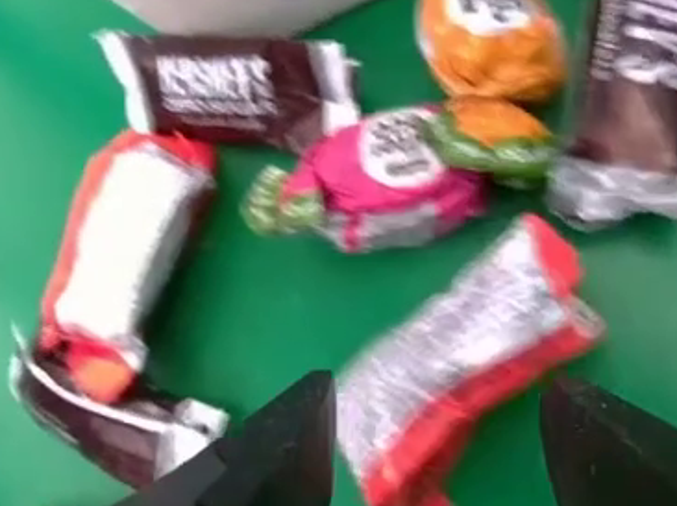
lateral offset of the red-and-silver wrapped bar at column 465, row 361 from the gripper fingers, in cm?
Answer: 0.5 cm to the right
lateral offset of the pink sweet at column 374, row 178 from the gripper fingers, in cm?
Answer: 1.2 cm to the left
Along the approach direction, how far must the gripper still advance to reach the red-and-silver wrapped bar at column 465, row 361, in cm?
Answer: 0.6 cm
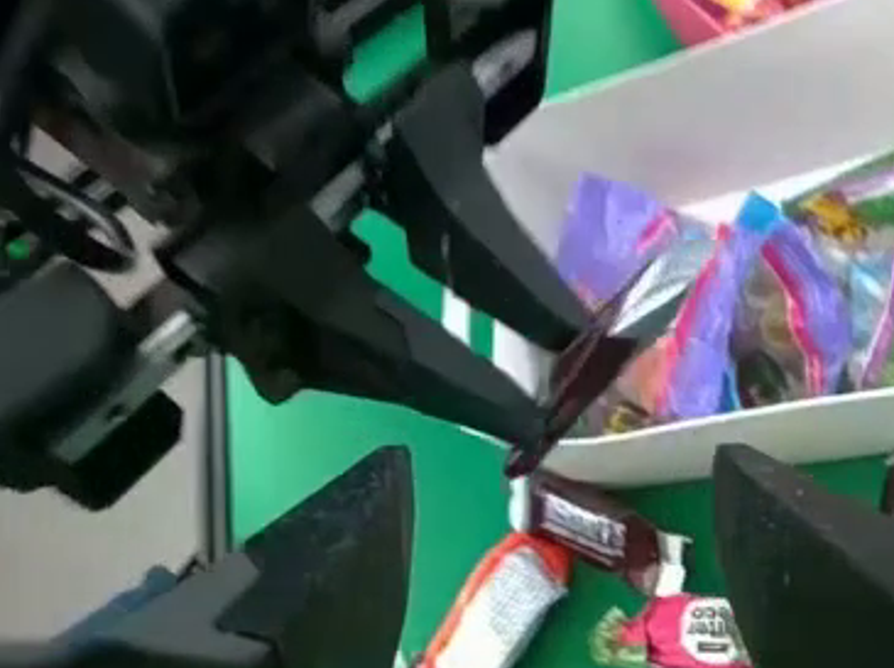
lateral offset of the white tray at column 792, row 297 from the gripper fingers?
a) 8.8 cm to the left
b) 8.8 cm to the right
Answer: b
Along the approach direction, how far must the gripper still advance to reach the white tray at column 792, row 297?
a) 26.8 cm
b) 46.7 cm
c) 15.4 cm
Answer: c
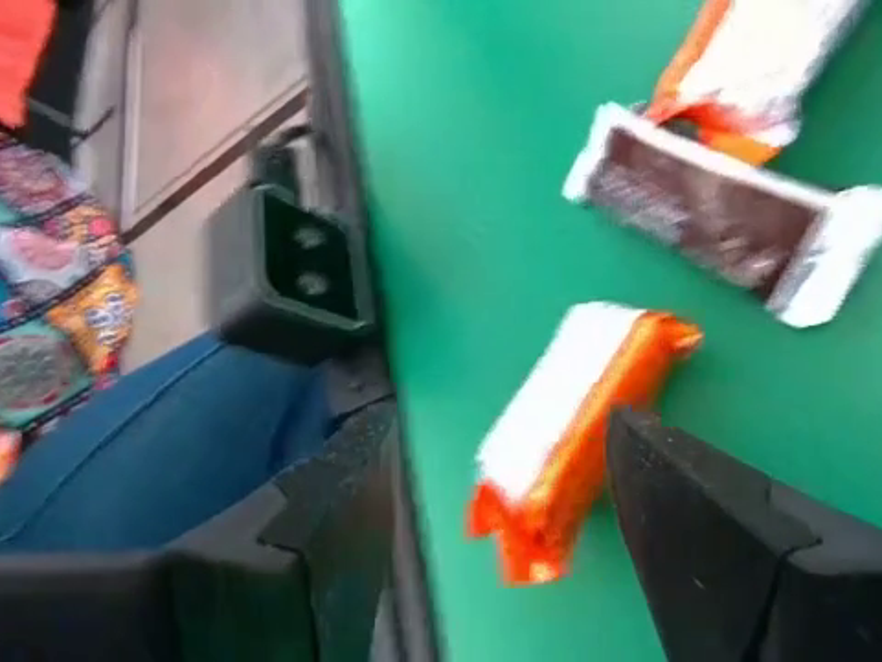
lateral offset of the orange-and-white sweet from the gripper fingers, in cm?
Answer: 1.7 cm to the right
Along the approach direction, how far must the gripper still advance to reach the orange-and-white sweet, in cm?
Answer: 1.9 cm
